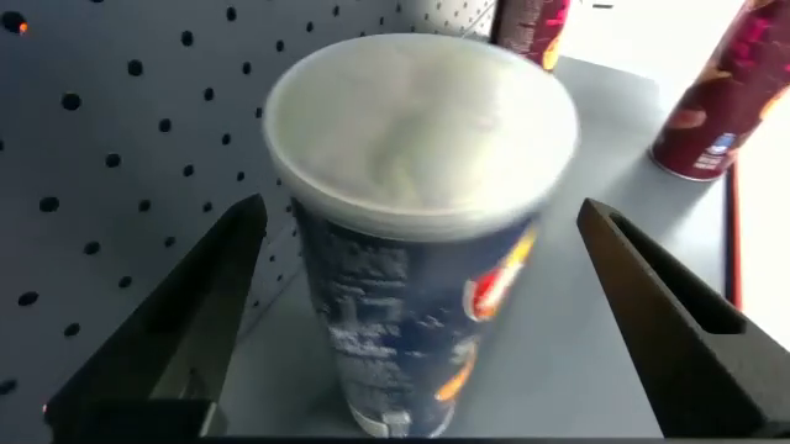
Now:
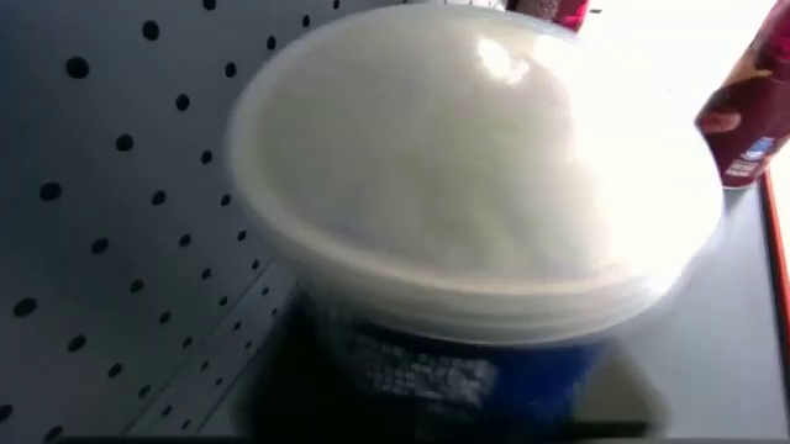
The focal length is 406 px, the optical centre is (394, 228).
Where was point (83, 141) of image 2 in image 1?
[136, 123]
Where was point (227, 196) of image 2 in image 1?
[242, 173]
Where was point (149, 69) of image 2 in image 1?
[185, 68]
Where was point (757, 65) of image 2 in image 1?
[719, 68]
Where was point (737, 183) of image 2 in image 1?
[705, 175]
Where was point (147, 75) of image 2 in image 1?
[183, 73]
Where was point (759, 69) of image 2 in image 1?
[721, 71]
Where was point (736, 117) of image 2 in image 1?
[701, 114]
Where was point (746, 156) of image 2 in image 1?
[711, 150]
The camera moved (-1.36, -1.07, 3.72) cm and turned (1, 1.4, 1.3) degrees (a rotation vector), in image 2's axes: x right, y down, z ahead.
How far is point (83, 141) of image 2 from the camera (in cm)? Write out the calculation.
In image 1: (136, 123)
Lens distortion: small
With the camera's turn undone = (136, 123) rotated by (-1, -1.4, -1.3) degrees = (121, 135)
Shift in x = 121 - 83 = 38 px
Pixels from centre = 121 - 394 = -273 px
Depth = (focal length · move right - pixels from centre · move ahead) / shift = (406 · (-1.36) - (-273) · 3.72) / 38 = (-552.16 - (-1015.56)) / 38 = 463.4 / 38 = 12.2 cm
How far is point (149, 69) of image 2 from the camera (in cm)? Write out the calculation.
In image 1: (185, 68)
Lens distortion: small
With the camera's turn undone = (185, 68) rotated by (-1, -1.4, -1.3) degrees = (170, 79)
Shift in x = 170 - 149 = 21 px
Pixels from centre = 170 - 394 = -224 px
Depth = (focal length · move right - pixels from centre · move ahead) / shift = (406 · (-1.36) - (-224) · 3.72) / 21 = (-552.16 - (-833.28)) / 21 = 281.12 / 21 = 13.4 cm
